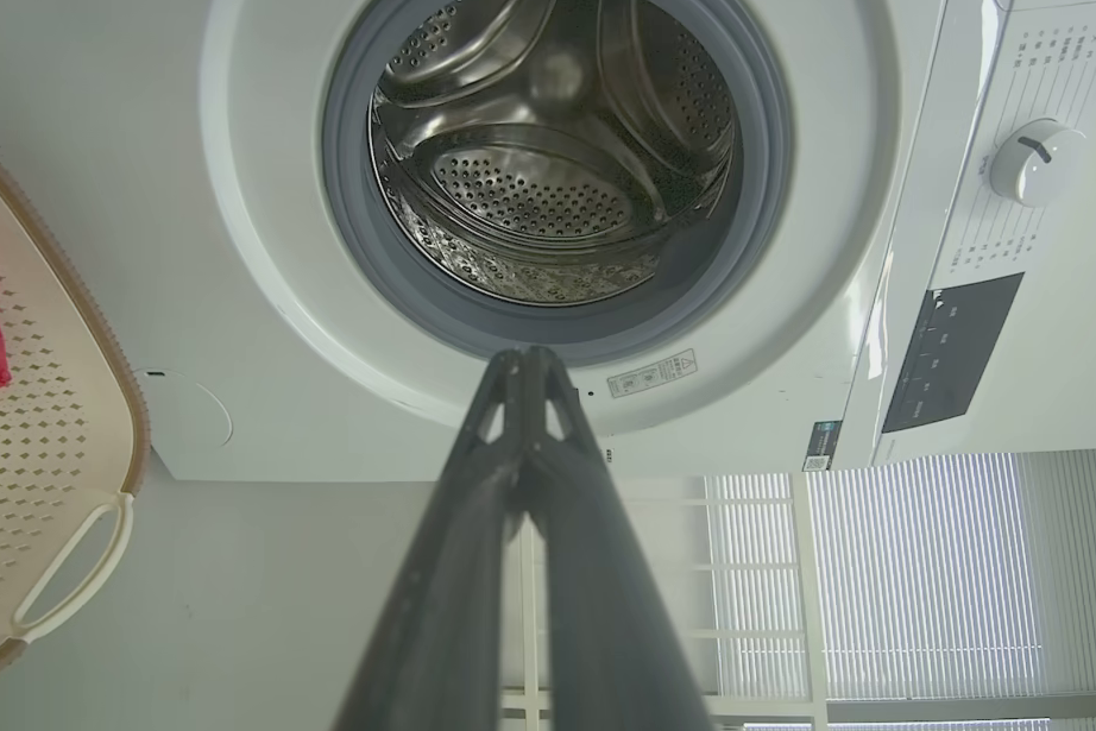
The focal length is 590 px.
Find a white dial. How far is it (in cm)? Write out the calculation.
Location: (1032, 162)
Edges: (1018, 201), (1052, 120)
Span in the image = sqrt((1052 - 1018)^2 + (201 - 120)^2) = 88 px
Actual span: about 5.7 cm
Depth = focal length * actual span / span in the image = 590 * 5.7 / 88 = 38.2 cm
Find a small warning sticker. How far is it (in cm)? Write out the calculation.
Location: (678, 364)
Edges: (609, 390), (694, 360)
Span in the image = sqrt((694 - 609)^2 + (390 - 360)^2) = 90 px
Actual span: about 8.3 cm
Depth = focal length * actual span / span in the image = 590 * 8.3 / 90 = 54.4 cm
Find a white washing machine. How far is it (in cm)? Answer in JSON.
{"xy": [266, 100], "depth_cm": 42.0}
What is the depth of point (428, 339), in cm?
53.6
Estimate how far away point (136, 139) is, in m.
0.424
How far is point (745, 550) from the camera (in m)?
1.986
